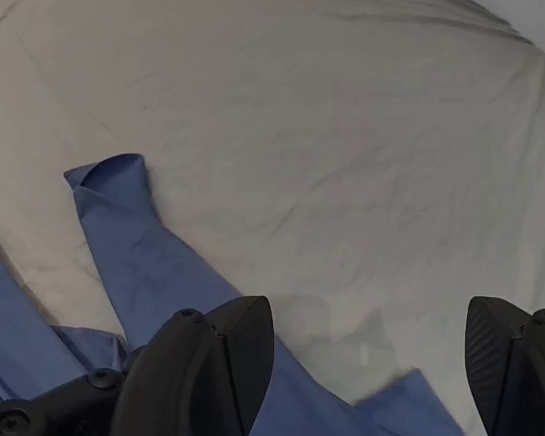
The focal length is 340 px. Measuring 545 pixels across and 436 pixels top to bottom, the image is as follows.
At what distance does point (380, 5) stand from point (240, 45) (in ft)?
1.233

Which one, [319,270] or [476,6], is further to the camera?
[476,6]

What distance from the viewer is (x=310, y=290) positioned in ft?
0.867

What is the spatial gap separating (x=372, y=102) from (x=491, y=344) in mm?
373

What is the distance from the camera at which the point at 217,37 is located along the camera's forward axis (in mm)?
418

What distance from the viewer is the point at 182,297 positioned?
22.5 centimetres

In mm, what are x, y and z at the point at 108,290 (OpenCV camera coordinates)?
(-118, 54, 229)

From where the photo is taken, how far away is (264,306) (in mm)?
119

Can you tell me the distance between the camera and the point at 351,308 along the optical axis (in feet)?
0.853

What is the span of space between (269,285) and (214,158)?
0.420 ft

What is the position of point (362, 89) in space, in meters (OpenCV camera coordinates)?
(0.114, -0.167, 0.411)

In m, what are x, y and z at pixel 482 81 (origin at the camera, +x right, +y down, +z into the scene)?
(0.380, -0.248, 0.502)

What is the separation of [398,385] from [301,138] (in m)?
0.249

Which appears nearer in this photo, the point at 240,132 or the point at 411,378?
the point at 411,378

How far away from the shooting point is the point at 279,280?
0.265m

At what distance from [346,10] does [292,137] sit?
370 millimetres

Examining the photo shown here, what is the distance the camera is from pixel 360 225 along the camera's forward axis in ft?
0.991

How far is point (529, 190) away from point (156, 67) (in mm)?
508

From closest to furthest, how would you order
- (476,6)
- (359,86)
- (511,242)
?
(511,242) → (359,86) → (476,6)

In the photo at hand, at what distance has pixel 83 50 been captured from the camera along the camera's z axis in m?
0.362

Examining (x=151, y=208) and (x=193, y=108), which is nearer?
(x=151, y=208)

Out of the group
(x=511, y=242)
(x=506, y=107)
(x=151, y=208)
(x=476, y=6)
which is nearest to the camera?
(x=151, y=208)

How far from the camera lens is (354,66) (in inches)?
17.22
